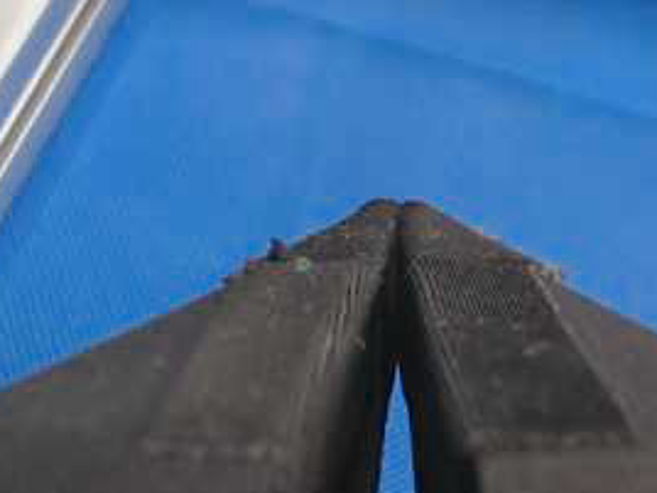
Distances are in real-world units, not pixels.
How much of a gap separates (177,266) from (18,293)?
0.027 meters

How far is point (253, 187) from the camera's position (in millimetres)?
280

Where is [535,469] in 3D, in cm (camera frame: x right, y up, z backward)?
(1.0, -1.1, -7.5)

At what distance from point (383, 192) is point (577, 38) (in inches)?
2.24

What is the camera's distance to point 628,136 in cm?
29.1

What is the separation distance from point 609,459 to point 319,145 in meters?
0.213

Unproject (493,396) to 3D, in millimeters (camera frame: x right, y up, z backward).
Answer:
(9, -8, -88)

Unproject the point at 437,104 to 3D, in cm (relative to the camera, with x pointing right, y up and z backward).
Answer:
(2.1, 2.7, -29.4)

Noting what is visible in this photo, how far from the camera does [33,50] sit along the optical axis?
0.888 ft

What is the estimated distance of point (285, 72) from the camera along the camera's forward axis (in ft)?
0.978

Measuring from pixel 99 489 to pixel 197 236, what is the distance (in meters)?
0.199

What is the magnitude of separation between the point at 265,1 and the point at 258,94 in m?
0.026

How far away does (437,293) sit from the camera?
0.115 metres

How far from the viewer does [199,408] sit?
0.085m

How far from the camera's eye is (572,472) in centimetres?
7.5

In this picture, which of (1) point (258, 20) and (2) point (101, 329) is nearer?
(2) point (101, 329)

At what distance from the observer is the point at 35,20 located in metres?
0.267

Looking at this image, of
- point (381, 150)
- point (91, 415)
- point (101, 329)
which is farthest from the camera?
point (381, 150)

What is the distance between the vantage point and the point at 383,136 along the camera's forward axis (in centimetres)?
28.9

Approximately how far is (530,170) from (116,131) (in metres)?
0.076

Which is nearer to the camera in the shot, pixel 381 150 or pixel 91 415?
pixel 91 415

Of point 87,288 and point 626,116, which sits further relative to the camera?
point 626,116

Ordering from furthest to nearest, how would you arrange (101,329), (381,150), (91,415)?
(381,150) → (101,329) → (91,415)
